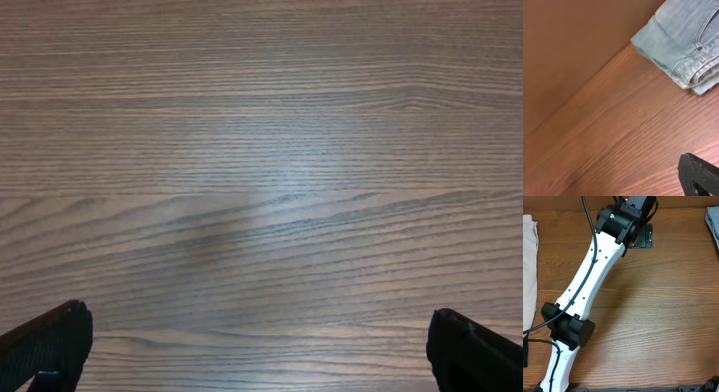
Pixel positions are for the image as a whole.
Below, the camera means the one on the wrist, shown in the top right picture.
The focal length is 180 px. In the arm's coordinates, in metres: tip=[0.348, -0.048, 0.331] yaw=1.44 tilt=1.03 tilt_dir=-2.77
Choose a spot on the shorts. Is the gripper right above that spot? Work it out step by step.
Shorts: pixel (706, 37)
Spot straight below the gripper: (706, 173)
Error right in the image ≈ 0.065 m
Error up in the image ≈ 0.262 m
Image right, in the arm's axes = (cos(yaw), sin(yaw)) = (cos(1.44), sin(1.44)) = (0.130, 0.991)
Image up, in the arm's axes = (-sin(yaw), cos(yaw)) = (-0.991, 0.130)
Move = error right × image right + error up × image up = 0.065 × (0.130, 0.991) + 0.262 × (-0.991, 0.130) = (-0.251, 0.098) m
Goal = tip + move = (0.348, -0.048) + (-0.251, 0.098) = (0.097, 0.050) m
Distance to move = √((-0.251)² + 0.098²) = 0.269 m
Lined up (within 0.02 m)? 0.269 ≥ 0.02, so no
